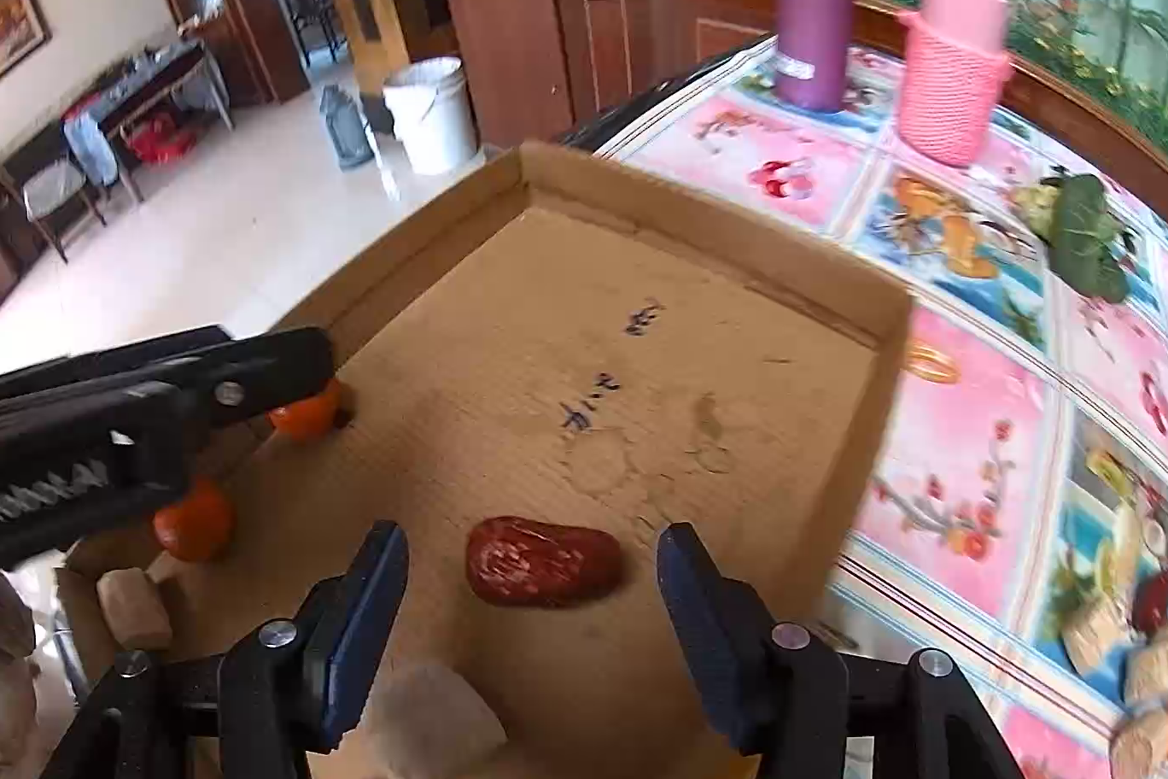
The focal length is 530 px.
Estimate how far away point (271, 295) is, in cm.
154.6
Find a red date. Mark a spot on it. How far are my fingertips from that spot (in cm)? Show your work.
Where the fingertips would meet: pixel (534, 538), depth ≈ 12.9 cm
Red date: pixel (521, 561), depth ≈ 13.9 cm
Forward = object depth - fingertip depth = 13.9 - 12.9 = 1.0 cm
Right of the fingertips ≈ -0.4 cm
Down from the fingertips ≈ 1.0 cm
Total distance = √(forward² + right² + down²) = √(1.0² + (-0.4)² + 1.0²) = 1.5 cm
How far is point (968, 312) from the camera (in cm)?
19.3
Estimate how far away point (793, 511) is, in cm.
15.7
